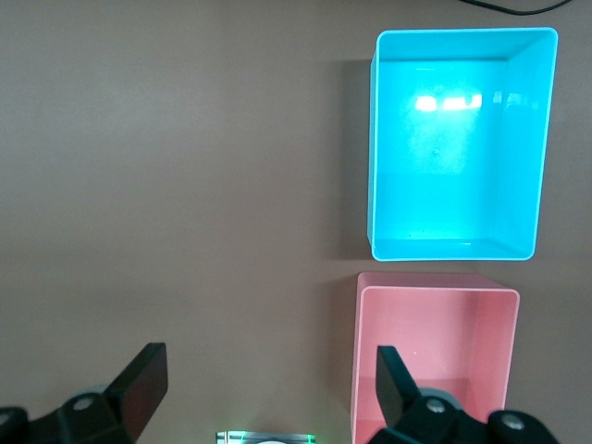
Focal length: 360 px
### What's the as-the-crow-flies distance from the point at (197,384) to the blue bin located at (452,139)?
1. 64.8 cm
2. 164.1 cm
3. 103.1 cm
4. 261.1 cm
1

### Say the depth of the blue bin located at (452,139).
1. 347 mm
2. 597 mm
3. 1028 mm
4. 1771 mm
2

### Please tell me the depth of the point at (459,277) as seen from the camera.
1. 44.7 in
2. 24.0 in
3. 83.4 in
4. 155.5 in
2

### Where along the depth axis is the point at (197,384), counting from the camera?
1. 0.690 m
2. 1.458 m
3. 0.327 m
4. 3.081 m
1

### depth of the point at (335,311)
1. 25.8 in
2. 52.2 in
1

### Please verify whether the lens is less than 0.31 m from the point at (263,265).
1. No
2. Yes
1

